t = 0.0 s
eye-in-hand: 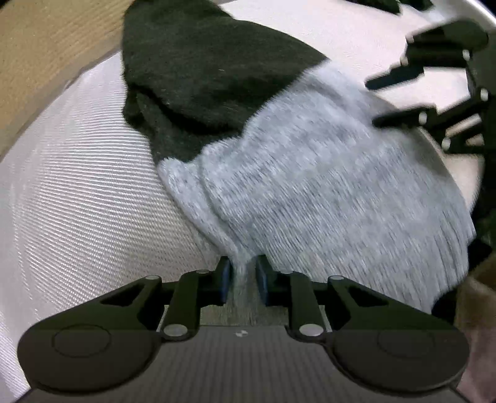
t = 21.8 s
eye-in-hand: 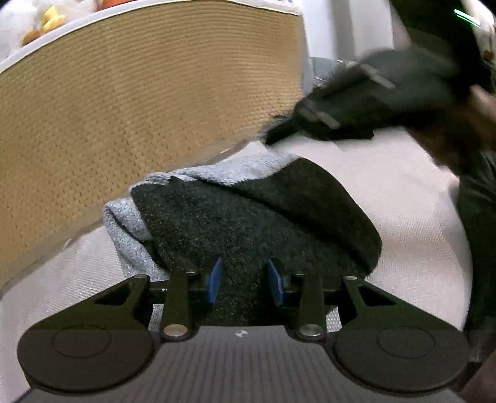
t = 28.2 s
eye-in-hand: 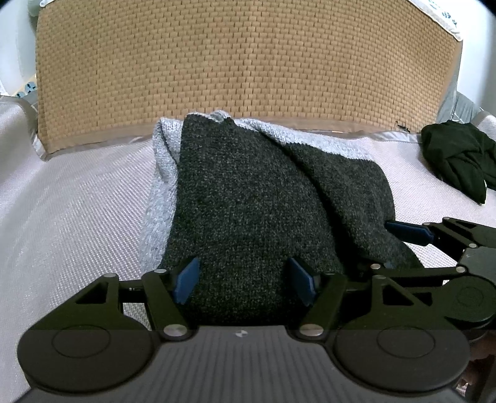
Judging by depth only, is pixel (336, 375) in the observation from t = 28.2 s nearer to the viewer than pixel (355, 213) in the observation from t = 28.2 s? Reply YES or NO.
YES

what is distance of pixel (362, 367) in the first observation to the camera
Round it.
0.04 metres

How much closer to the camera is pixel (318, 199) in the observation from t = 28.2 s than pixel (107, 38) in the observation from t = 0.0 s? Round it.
0.11 metres

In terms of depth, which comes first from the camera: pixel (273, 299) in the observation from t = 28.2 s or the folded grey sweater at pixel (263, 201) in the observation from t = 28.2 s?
pixel (273, 299) in the observation from t = 28.2 s

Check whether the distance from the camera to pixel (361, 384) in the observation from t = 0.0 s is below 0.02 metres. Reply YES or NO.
NO

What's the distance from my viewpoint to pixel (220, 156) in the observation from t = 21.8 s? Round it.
0.44 metres

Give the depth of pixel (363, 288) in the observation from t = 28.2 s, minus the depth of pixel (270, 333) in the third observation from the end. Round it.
0.02 metres

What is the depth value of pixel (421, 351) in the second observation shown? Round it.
0.04 metres

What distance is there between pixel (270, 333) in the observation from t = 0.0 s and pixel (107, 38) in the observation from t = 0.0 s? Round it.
0.46 metres

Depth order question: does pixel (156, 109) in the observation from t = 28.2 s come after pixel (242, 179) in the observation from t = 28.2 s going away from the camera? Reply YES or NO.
YES

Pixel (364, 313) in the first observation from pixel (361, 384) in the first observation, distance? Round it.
0.03 metres

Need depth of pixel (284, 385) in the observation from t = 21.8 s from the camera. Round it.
0.04 metres

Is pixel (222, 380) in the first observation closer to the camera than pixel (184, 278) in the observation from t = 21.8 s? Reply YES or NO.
YES

